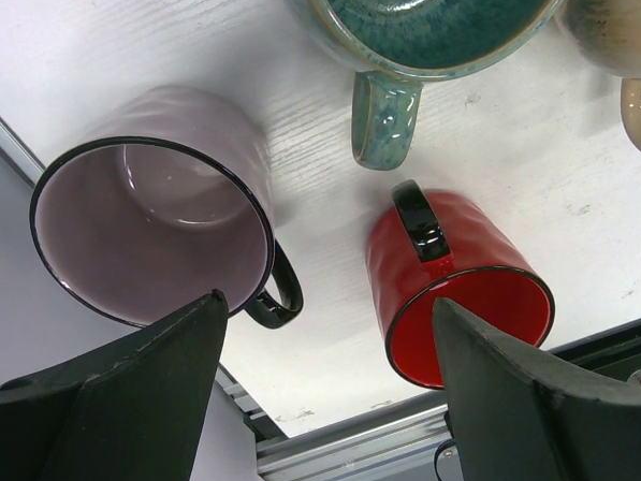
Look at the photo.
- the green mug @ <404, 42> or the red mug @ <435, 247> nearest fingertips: red mug
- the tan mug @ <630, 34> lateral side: right
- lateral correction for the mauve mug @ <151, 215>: left
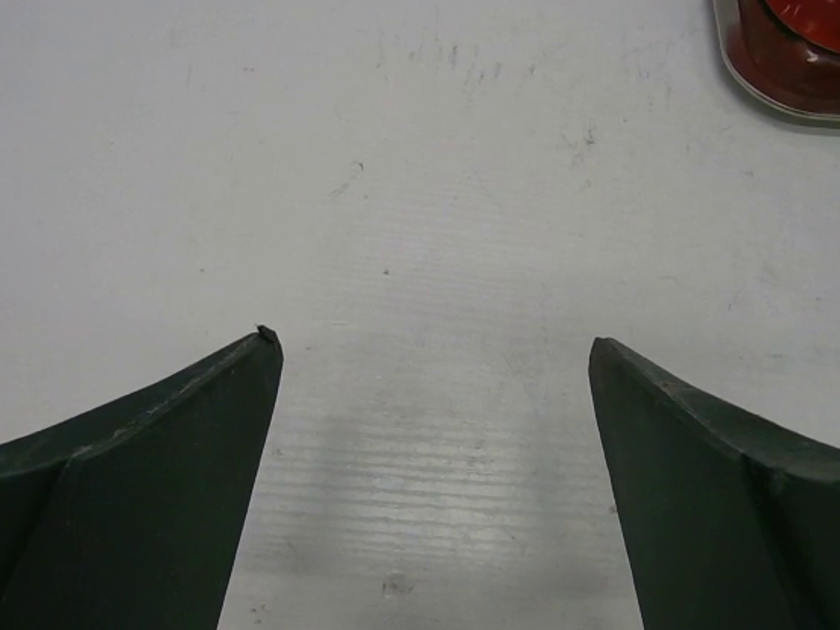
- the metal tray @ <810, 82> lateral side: right
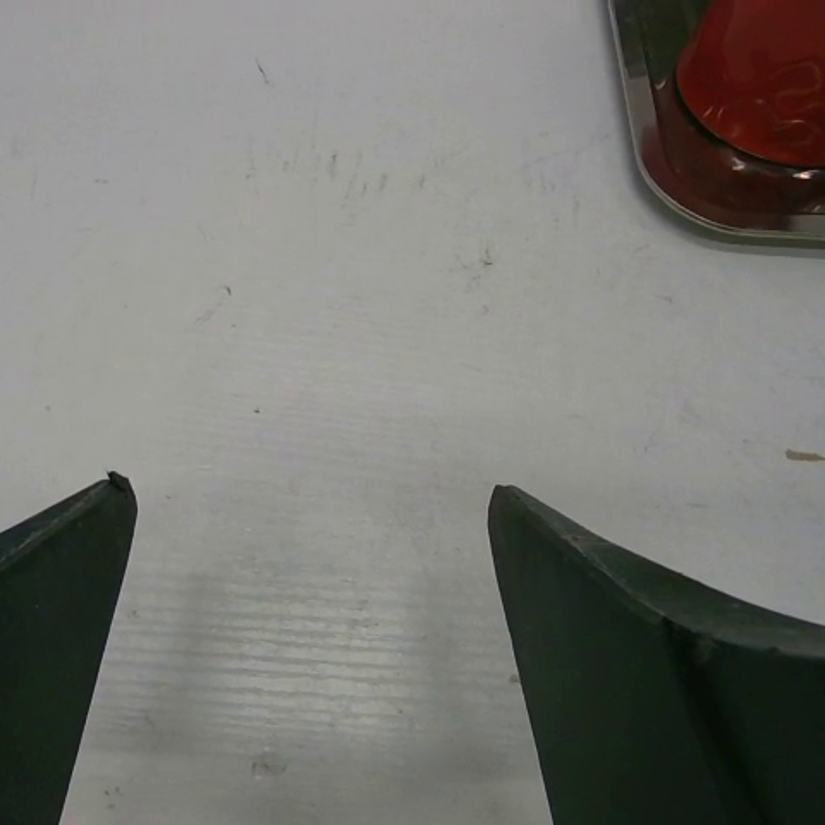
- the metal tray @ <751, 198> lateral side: right
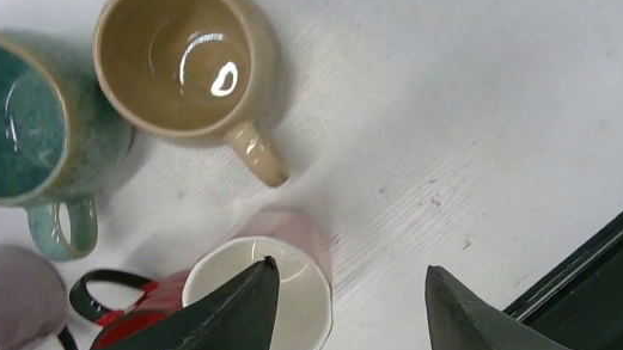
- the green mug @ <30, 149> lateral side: left
